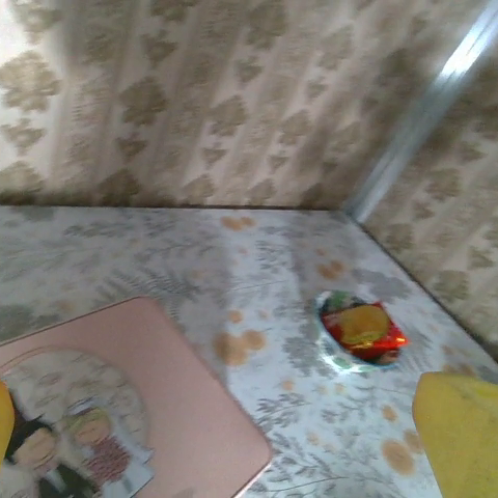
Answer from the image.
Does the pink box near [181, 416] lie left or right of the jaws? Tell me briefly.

In this image, the pink box near [181, 416] sits on the gripper's left.

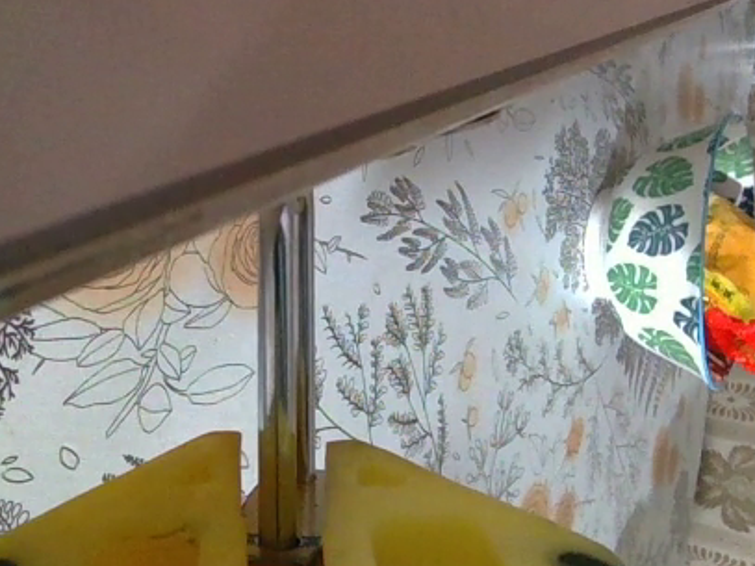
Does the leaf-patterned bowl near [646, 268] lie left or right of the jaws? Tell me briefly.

In this image, the leaf-patterned bowl near [646, 268] sits on the gripper's right.

